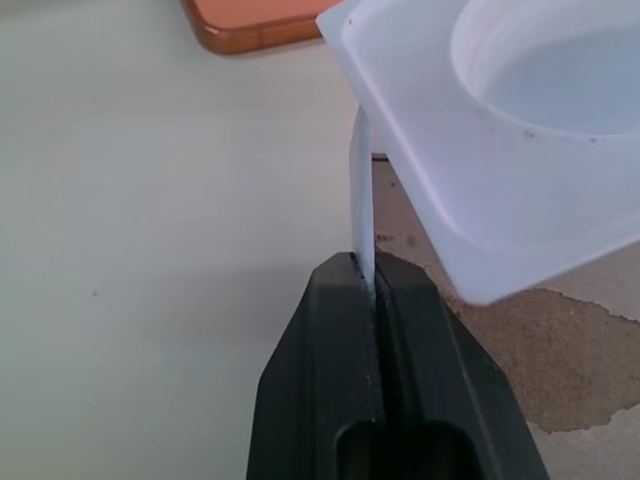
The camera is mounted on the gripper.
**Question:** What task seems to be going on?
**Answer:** Gripping or moving a plastic item.

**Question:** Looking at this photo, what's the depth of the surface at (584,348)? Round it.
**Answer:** It's about 10 centimetres away.

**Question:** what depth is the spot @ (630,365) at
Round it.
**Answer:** The camera is 10 centimetres from the spot @ (630,365).

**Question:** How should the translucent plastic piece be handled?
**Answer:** Grip it gently by its thin edge so it doesn't bend or slip.

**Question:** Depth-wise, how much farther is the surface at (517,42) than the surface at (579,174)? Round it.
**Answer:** 3 centimetres.

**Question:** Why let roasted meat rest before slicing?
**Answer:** Resting helps the meat keep its juices when it is cut.

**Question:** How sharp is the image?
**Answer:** Somewhat soft and slightly blurry.

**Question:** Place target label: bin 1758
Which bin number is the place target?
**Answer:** Bin 1758.

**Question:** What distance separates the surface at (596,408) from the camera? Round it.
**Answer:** I'd estimate 10 centimetres.

